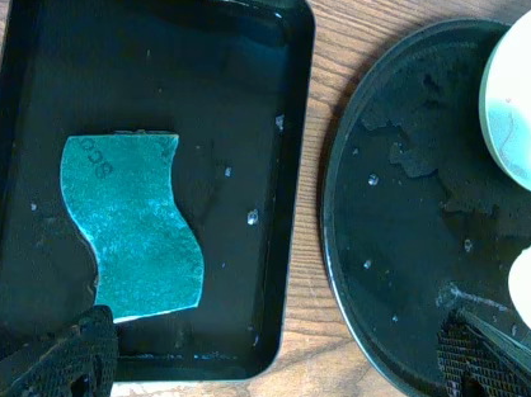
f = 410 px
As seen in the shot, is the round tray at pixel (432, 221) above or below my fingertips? above
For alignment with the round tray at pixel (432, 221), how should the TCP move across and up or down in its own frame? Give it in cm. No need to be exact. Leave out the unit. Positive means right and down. 14, 12
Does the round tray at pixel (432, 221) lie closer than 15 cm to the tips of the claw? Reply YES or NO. NO
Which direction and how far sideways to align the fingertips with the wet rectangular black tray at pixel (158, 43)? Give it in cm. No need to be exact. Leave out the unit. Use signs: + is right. -9
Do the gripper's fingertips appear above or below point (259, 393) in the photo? above
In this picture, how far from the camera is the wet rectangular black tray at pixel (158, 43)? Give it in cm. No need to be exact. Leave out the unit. 29
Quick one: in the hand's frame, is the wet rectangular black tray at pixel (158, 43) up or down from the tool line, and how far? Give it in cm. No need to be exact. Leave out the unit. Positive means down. -3
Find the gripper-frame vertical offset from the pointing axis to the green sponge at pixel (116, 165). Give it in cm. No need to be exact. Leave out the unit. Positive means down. 4
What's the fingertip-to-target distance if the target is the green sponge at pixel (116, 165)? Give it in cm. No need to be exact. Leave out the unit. 21
